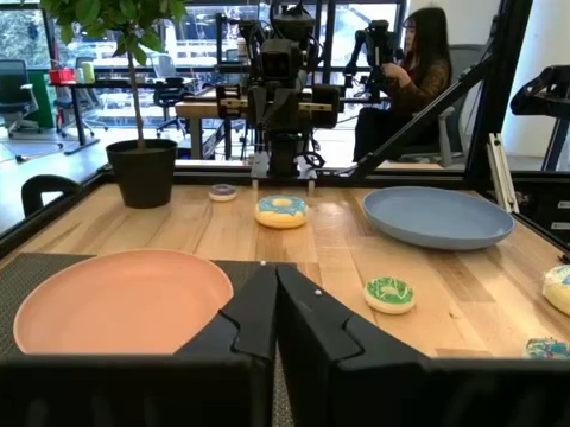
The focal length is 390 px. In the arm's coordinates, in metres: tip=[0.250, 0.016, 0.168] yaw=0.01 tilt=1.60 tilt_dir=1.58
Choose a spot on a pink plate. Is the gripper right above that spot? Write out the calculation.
Pink plate: at (127, 303)
Spot straight below the gripper: below the picture
Error right in the picture ≈ -0.129 m
Error up in the picture ≈ 0.241 m
Picture right, in the arm's axes = (cos(yaw), sin(yaw)) = (cos(0.01), sin(0.01)) = (1.000, 0.010)
Picture up, in the arm's axes = (-sin(yaw), cos(yaw)) = (-0.010, 1.000)
Move = error right × picture right + error up × picture up = -0.129 × (1.000, 0.010) + 0.241 × (-0.010, 1.000) = (-0.131, 0.240) m
Goal = tip + move = (0.250, 0.016) + (-0.131, 0.240) = (0.119, 0.256) m
Length of the move = √((-0.131)² + 0.240²) = 0.273 m
Lined up (within 0.02 m)? 0.273 ≥ 0.02, so no
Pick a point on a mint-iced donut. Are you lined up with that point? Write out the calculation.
Mint-iced donut: at (388, 294)
Spot straight below the gripper: below the picture
Error right in the picture ≈ 0.133 m
Error up in the picture ≈ 0.240 m
Picture right, in the arm's axes = (cos(yaw), sin(yaw)) = (cos(0.01), sin(0.01)) = (1.000, 0.010)
Picture up, in the arm's axes = (-sin(yaw), cos(yaw)) = (-0.010, 1.000)
Move = error right × picture right + error up × picture up = 0.133 × (1.000, 0.010) + 0.240 × (-0.010, 1.000) = (0.131, 0.241) m
Goal = tip + move = (0.250, 0.016) + (0.131, 0.241) = (0.381, 0.257) m
Length of the move = √(0.131² + 0.241²) = 0.274 m
Lined up (within 0.02 m)? 0.274 ≥ 0.02, so no
